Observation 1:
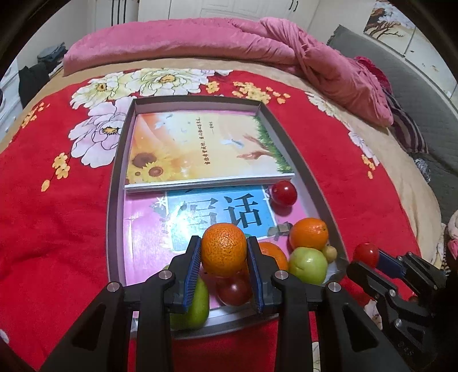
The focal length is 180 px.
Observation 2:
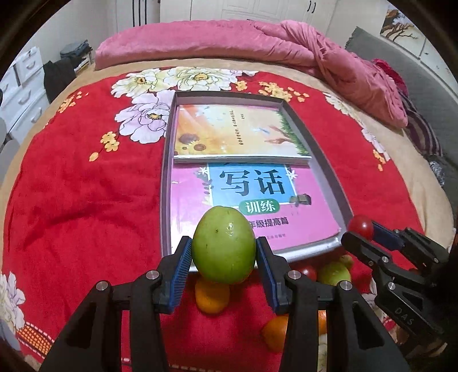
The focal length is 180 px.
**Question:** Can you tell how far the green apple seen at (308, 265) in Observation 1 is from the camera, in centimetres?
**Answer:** ~12.9 centimeters.

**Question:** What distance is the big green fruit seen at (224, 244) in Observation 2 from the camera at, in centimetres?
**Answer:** ~10.2 centimeters.

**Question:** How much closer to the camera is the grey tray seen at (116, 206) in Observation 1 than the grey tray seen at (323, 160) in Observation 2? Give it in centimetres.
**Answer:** 9.2 centimeters.

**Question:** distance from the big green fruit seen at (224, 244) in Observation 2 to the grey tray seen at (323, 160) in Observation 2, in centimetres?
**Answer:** ~22.2 centimeters.

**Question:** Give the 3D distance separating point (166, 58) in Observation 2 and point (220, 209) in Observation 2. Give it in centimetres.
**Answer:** ~64.4 centimeters.

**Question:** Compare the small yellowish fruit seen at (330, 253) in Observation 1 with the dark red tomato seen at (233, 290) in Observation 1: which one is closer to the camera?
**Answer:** The dark red tomato.

